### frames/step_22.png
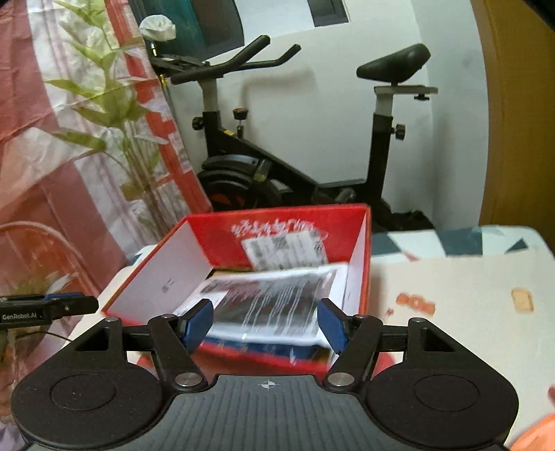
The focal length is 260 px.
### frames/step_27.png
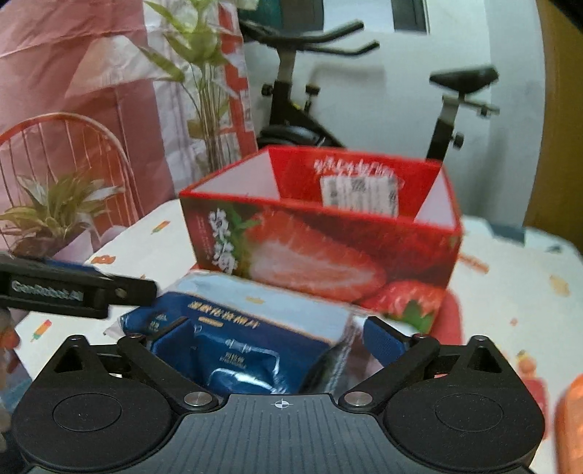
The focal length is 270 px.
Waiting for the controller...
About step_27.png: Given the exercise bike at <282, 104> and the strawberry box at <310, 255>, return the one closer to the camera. That would be the strawberry box.
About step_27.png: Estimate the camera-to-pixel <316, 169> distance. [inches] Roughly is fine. 18 inches.
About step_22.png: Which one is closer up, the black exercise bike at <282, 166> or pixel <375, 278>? Pixel <375, 278> is the nearer one.
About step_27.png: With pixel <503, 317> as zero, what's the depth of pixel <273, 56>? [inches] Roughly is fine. Roughly 29 inches.
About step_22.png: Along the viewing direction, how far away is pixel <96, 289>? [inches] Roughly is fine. It's roughly 21 inches from the lens.
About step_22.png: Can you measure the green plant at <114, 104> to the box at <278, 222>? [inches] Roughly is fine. Best guess: 23 inches.
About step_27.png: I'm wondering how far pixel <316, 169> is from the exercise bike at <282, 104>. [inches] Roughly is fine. 24 inches
